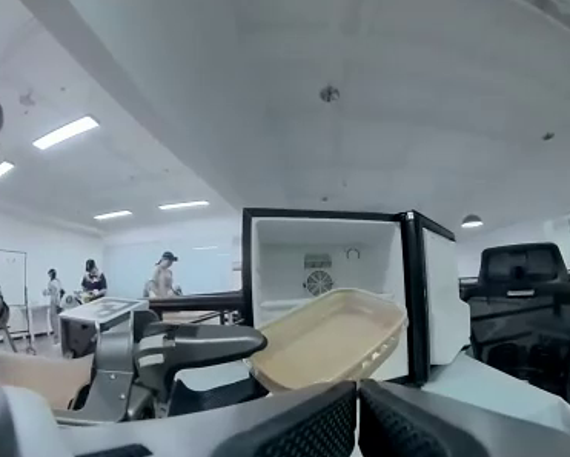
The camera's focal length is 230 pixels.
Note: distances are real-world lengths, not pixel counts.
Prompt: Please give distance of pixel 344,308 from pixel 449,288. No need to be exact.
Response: 52 cm

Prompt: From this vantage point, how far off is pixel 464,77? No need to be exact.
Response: 219 cm

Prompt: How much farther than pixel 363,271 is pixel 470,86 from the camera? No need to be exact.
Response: 154 cm

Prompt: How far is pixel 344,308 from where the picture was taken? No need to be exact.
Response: 25 cm

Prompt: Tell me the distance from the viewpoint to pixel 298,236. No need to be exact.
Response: 64 cm

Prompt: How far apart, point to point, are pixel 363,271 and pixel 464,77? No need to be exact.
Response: 322 cm

